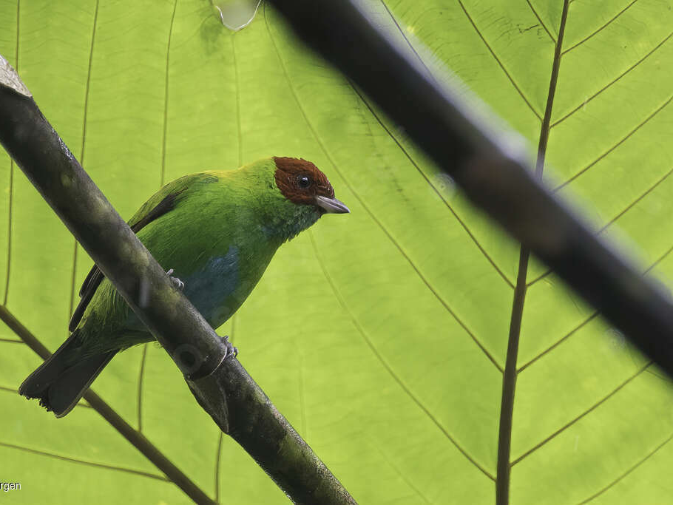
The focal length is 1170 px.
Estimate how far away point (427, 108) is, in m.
0.257
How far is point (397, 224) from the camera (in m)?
0.348
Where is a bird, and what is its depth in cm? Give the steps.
Position in the image: (194, 256)
Opposite edges: (21, 395), (312, 163)
Size in pixels = sqrt((312 - 21)^2 + (395 - 163)^2) = 372 px
True size ≈ 12.0 cm
Depth = focal length * true size / size in pixels = 1170 * 12.0 / 372 = 37.7 cm
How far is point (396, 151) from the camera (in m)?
0.356
